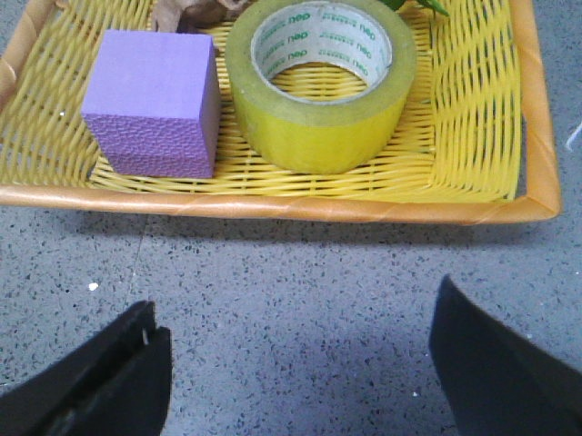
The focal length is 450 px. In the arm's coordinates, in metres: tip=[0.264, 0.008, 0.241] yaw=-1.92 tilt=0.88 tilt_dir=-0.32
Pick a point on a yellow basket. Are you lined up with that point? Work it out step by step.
Yellow basket: pixel (447, 168)
Going straight down, the gripper lands at: (309, 397)
Gap right in the image: about 0.086 m
Gap up in the image: about 0.122 m
Image right, in the arm's axes = (cos(yaw), sin(yaw)) = (cos(-1.92), sin(-1.92)) = (-0.342, -0.940)
Image up, in the arm's axes = (-sin(yaw), cos(yaw)) = (0.940, -0.342)
Move = gap right * image right + gap up * image up = 0.086 * (-0.342, -0.940) + 0.122 * (0.940, -0.342) = (0.085, -0.123) m
Target = tip + move = (0.264, 0.008) + (0.085, -0.123) = (0.349, -0.115) m
Length of the move = sqrt(0.085^2 + (-0.123)^2) = 0.150 m
Lined up (within 0.02 m)? 0.150 >= 0.02, so no
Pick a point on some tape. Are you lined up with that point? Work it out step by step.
Tape: pixel (302, 135)
Going straight down, the gripper lands at: (309, 397)
Gap right in the image: about 0.001 m
Gap up in the image: about 0.125 m
Image right, in the arm's axes = (cos(yaw), sin(yaw)) = (cos(-1.92), sin(-1.92)) = (-0.342, -0.940)
Image up, in the arm's axes = (-sin(yaw), cos(yaw)) = (0.940, -0.342)
Move = gap right * image right + gap up * image up = 0.001 * (-0.342, -0.940) + 0.125 * (0.940, -0.342) = (0.117, -0.044) m
Target = tip + move = (0.264, 0.008) + (0.117, -0.044) = (0.381, -0.036) m
Length of the move = sqrt(0.117^2 + (-0.044)^2) = 0.125 m
Lined up (within 0.02 m)? 0.125 >= 0.02, so no
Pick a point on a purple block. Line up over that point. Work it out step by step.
Purple block: pixel (150, 109)
Going straight down, the gripper lands at: (309, 397)
Gap right in the image: about -0.075 m
Gap up in the image: about 0.126 m
Image right, in the arm's axes = (cos(yaw), sin(yaw)) = (cos(-1.92), sin(-1.92)) = (-0.342, -0.940)
Image up, in the arm's axes = (-sin(yaw), cos(yaw)) = (0.940, -0.342)
Move = gap right * image right + gap up * image up = -0.075 * (-0.342, -0.940) + 0.126 * (0.940, -0.342) = (0.144, 0.027) m
Target = tip + move = (0.264, 0.008) + (0.144, 0.027) = (0.408, 0.035) m
Length of the move = sqrt(0.144^2 + 0.027^2) = 0.147 m
Lined up to begin with (within 0.02 m)? 0.147 >= 0.02, so no
